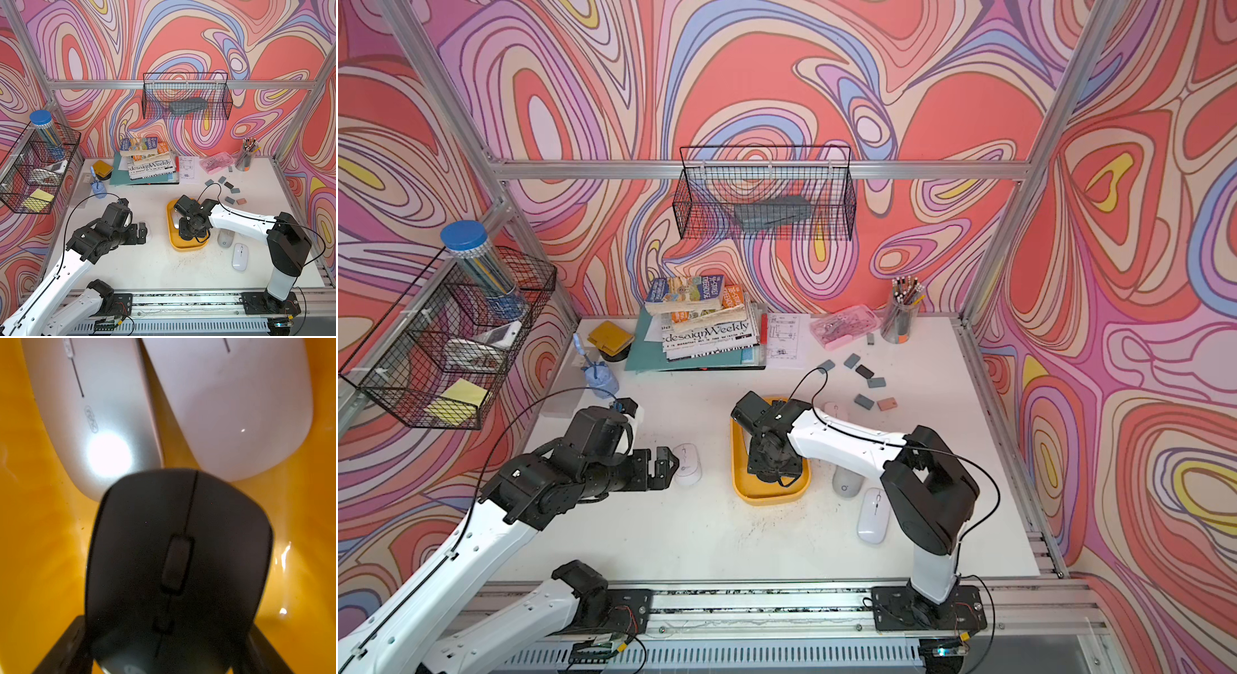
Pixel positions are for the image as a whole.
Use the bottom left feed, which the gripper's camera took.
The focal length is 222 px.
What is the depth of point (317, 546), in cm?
11.1
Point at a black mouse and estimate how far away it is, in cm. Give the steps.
Location: (178, 572)
Edge pixels: (88, 561), (258, 604)
Apparent size = sqrt((258 - 88)^2 + (604 - 561)^2) = 175 px
Physical size ≈ 6.0 cm
Depth = focal length * physical size / apparent size = 222 * 6.0 / 175 = 7.6 cm
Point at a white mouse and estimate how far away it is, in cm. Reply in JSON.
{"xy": [230, 390], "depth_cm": 9.7}
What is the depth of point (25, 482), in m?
0.119
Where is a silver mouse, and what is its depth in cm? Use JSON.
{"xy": [96, 408], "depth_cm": 10.3}
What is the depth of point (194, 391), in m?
0.099
